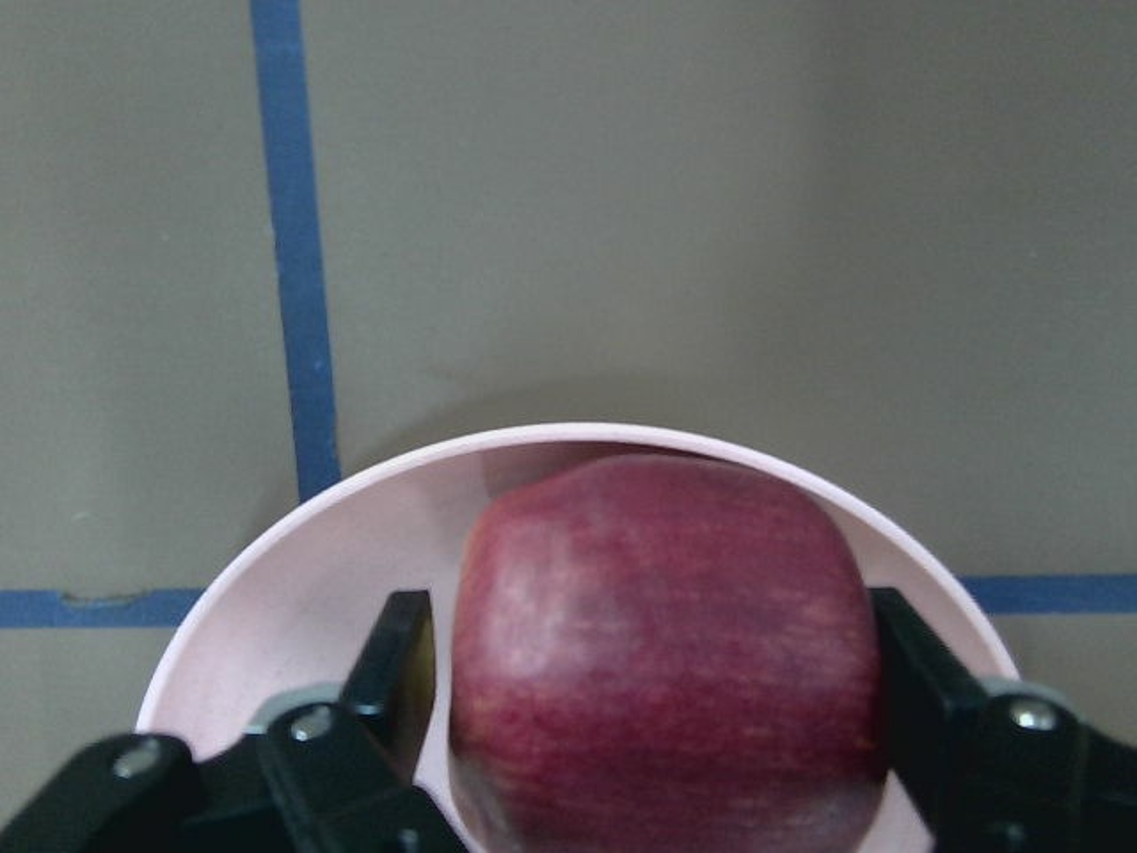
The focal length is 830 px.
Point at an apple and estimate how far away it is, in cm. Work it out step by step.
Pixel: (668, 661)
Opposite edges: (453, 652), (876, 652)
Size in pixels = 876 − 453 = 423 px
Physical size ≈ 6.3 cm
Distance = focal length × physical size / size in pixels = 830 × 6.3 / 423 = 12.4 cm
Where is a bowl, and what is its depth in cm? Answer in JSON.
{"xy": [281, 622], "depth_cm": 18.0}
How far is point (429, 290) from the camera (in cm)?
17.8
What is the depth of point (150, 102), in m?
0.169
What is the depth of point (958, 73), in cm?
16.7
